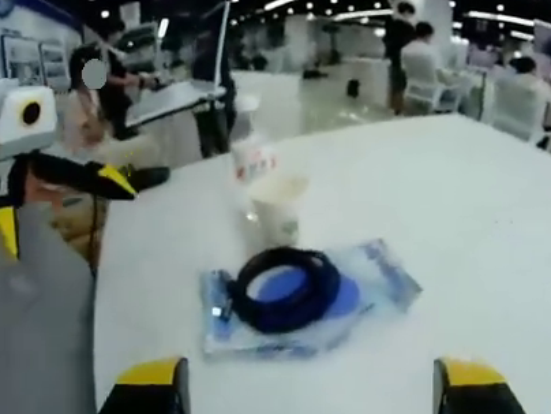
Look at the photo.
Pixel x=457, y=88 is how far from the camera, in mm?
roughly 2503 millimetres
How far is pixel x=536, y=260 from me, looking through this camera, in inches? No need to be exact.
roughly 11 inches
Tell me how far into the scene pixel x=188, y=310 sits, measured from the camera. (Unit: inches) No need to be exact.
roughly 12 inches
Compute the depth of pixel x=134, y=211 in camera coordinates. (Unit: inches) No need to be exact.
roughly 20 inches
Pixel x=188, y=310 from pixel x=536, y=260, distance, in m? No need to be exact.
roughly 0.46 metres
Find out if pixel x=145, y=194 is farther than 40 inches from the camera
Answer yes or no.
no
